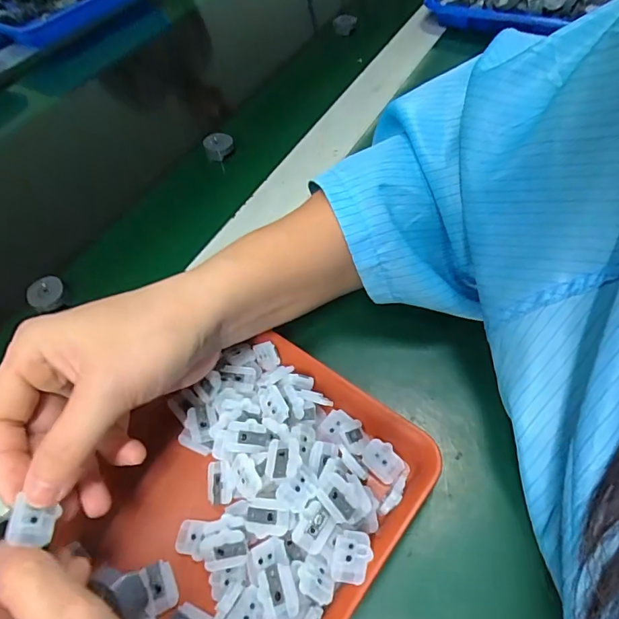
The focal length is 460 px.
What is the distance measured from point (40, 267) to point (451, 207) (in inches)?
38.07

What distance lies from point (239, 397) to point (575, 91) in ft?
0.742

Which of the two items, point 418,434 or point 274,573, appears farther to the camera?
point 418,434

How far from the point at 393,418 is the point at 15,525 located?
0.176 m

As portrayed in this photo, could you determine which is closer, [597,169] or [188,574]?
[597,169]

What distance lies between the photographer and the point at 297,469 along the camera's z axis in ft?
0.729

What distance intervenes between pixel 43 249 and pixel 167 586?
919 millimetres

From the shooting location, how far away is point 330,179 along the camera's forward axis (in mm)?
270

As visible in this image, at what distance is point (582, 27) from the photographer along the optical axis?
0.743 ft

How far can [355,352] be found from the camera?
11.53 inches

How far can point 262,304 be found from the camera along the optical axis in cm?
24.1

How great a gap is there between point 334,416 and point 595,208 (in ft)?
0.539

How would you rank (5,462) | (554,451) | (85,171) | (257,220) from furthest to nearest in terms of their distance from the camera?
1. (85,171)
2. (257,220)
3. (554,451)
4. (5,462)

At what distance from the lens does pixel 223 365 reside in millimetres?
275

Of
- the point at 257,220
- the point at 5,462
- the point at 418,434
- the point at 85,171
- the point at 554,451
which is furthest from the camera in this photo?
the point at 85,171

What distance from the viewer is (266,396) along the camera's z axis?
0.256 m

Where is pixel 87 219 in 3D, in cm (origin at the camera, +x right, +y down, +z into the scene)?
(-46.5, -18.8, 95.5)

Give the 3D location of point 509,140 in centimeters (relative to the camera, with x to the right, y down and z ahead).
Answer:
(10.2, -8.6, 23.3)

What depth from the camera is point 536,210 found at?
219mm

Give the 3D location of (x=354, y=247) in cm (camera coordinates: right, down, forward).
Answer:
(2.6, -3.5, 25.8)

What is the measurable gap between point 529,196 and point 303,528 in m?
0.192

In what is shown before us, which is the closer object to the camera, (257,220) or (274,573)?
(274,573)

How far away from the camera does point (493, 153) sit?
0.775ft
